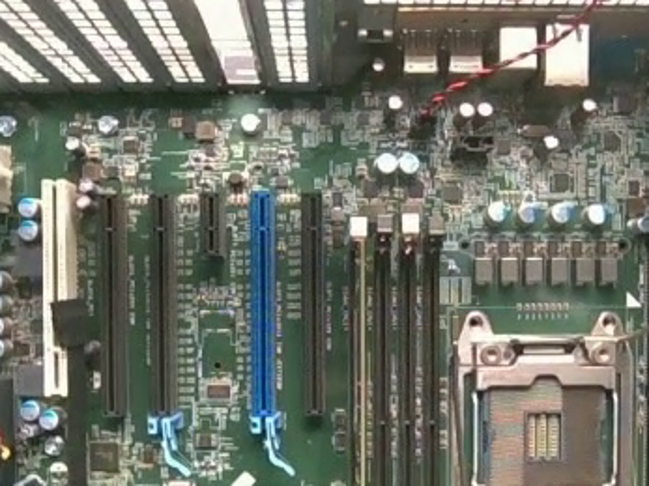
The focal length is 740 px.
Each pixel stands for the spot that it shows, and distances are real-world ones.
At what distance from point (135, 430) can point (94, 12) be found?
0.535 ft

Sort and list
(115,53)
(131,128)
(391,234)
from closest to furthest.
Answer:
(115,53)
(391,234)
(131,128)

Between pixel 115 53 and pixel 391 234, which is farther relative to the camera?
pixel 391 234

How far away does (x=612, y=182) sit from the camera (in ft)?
1.02

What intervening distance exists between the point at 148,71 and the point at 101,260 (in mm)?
76

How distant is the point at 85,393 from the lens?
0.29 m

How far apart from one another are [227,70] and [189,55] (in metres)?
0.02

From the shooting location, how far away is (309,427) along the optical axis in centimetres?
30.2

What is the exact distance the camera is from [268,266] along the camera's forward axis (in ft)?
0.98

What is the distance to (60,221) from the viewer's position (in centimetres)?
29.5

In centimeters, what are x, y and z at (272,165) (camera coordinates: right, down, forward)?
(-2.2, -3.2, 31.2)

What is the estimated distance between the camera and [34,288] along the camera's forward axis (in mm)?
308

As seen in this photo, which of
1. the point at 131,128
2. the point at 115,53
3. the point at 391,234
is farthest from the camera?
the point at 131,128

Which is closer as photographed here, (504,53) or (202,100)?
(504,53)

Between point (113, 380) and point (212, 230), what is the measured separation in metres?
0.07

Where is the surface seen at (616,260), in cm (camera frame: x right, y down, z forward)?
(12.1, 0.7, 30.2)

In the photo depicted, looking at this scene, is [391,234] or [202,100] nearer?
[391,234]

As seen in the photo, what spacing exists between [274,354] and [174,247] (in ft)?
0.20

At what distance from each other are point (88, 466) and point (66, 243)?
0.09 metres

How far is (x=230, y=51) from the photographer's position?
271mm

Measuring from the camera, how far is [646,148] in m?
0.31

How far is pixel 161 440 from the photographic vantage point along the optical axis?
11.88 inches

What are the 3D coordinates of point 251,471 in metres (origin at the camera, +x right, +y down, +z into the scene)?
(-0.030, 0.096, 0.300)
